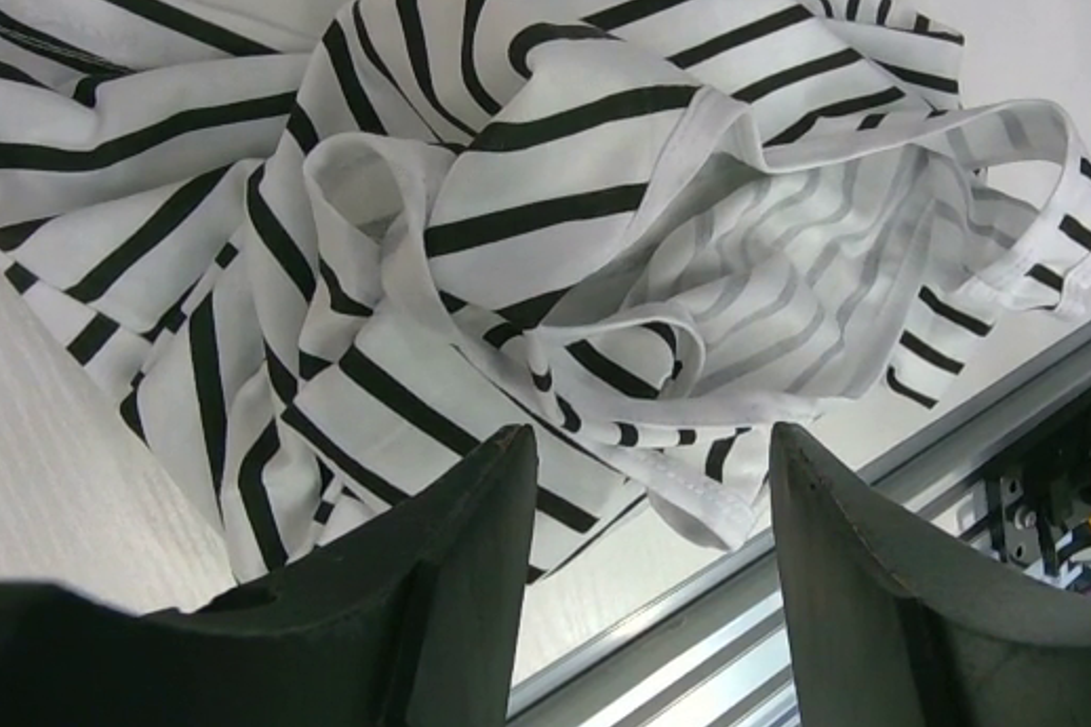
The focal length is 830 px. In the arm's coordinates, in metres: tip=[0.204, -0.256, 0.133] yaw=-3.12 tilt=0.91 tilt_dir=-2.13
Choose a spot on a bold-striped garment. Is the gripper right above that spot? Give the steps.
Bold-striped garment: at (641, 199)
Spot straight below the gripper: (559, 406)
Gap right in the image ~ 0.012 m
Gap up in the image ~ 0.044 m
Image right, in the arm's axes = (cos(yaw), sin(yaw)) = (cos(-3.12), sin(-3.12)) = (-1.000, -0.022)
Image up, in the arm's axes = (-sin(yaw), cos(yaw)) = (0.022, -1.000)
Move = gap right * image right + gap up * image up = 0.012 * (-1.000, -0.022) + 0.044 * (0.022, -1.000) = (-0.011, -0.044) m
New position = tip + move = (0.204, -0.256) + (-0.011, -0.044) = (0.193, -0.300) m
Length of the move = sqrt((-0.011)**2 + (-0.044)**2) = 0.045 m
Lined up (within 0.02 m)? 0.045 >= 0.02, so no
